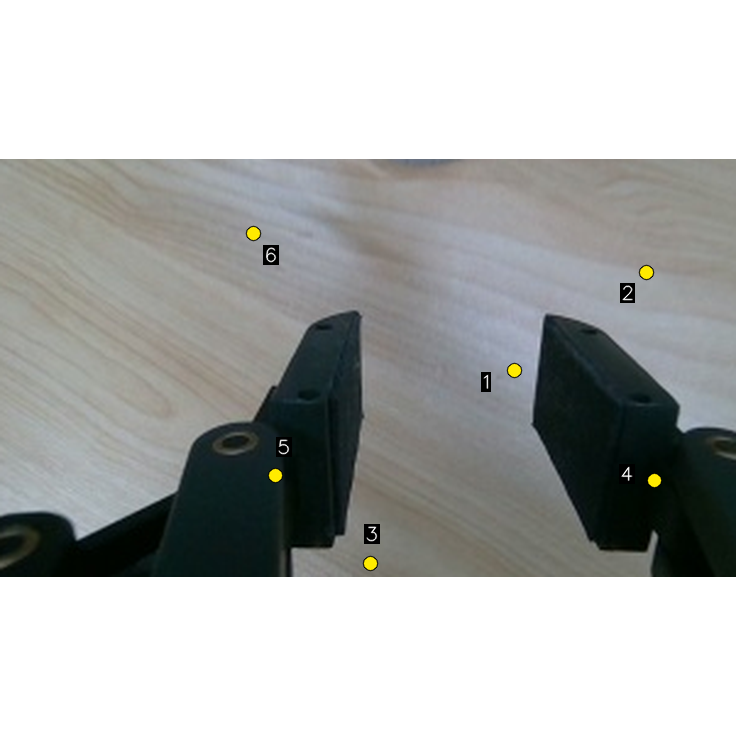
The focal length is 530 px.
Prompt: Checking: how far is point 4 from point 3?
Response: Somewhere around 105 mm.

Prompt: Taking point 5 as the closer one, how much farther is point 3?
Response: 95 mm.

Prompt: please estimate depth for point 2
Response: I'd say 184 mm.

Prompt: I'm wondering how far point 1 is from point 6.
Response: Close to 106 mm.

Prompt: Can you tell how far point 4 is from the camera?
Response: That's 77 mm.

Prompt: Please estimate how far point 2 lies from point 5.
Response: Looks like 169 mm.

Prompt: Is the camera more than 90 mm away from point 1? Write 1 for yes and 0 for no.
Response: 1

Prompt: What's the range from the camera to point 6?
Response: It's about 195 mm away.

